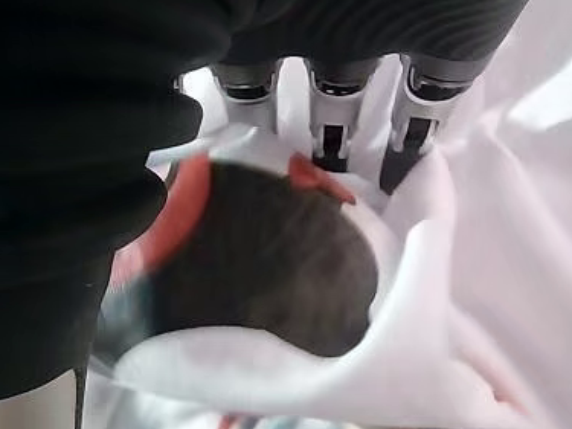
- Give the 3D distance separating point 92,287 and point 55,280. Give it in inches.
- 0.3 in
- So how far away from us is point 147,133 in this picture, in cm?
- 6.3 cm
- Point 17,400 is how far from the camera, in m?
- 0.066 m
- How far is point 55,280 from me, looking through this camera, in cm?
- 6.3 cm
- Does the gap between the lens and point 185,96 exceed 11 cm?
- nope
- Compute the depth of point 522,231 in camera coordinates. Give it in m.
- 0.168 m
